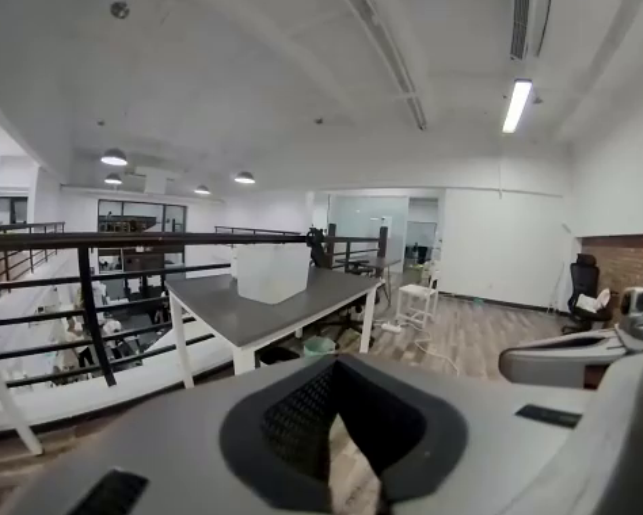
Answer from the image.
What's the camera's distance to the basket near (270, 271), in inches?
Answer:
about 32.8 in
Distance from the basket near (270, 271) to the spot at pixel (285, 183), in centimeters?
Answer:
about 515.6 cm
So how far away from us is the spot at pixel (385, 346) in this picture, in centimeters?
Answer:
about 188.9 cm
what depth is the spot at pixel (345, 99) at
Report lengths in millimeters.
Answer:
about 3169 mm
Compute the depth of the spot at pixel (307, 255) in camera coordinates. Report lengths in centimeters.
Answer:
about 107.4 cm
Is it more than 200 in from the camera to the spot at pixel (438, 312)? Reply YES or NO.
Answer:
NO
